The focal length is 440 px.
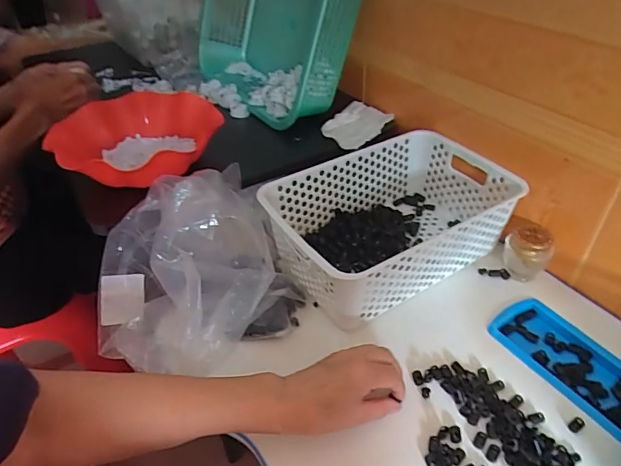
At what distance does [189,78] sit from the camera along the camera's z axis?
983mm

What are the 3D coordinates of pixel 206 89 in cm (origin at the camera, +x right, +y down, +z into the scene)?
(-21.4, -29.6, 91.5)

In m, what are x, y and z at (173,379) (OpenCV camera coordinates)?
(-0.125, 0.134, 0.408)

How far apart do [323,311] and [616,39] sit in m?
0.468

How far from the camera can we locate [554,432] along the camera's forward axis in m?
0.432

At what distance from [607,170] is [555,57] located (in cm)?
14.6

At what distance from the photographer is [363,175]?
27.45 inches

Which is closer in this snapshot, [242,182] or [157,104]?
[242,182]

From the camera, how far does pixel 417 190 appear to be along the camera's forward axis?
2.481 feet

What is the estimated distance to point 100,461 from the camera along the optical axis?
1.251 feet

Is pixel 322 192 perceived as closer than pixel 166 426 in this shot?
No

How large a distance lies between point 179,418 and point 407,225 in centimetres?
44.2

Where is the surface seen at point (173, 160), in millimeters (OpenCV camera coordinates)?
(-181, -95, 590)

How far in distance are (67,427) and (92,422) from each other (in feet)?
0.059

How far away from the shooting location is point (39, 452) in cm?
35.9

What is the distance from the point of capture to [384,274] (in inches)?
19.19

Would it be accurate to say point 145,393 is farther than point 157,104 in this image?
No

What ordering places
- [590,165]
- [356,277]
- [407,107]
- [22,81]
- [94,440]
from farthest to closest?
[22,81]
[407,107]
[590,165]
[356,277]
[94,440]

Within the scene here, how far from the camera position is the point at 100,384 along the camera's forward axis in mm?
380

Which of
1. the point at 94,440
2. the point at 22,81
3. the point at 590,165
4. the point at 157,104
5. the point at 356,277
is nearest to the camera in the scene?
the point at 94,440

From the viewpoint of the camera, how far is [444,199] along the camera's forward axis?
28.48 inches

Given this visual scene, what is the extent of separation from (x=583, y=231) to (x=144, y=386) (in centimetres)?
54.4

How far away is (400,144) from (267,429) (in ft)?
1.594
